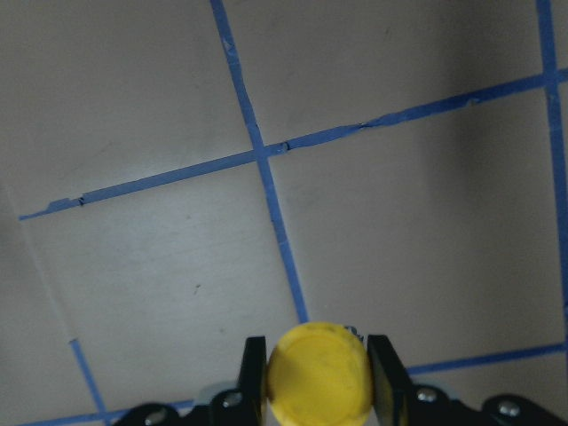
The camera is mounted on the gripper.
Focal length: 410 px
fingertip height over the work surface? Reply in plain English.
I'd estimate 21.8 centimeters.

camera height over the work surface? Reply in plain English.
The camera is at 35.5 centimeters.

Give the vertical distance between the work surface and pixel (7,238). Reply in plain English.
It's 0.0 centimeters up.

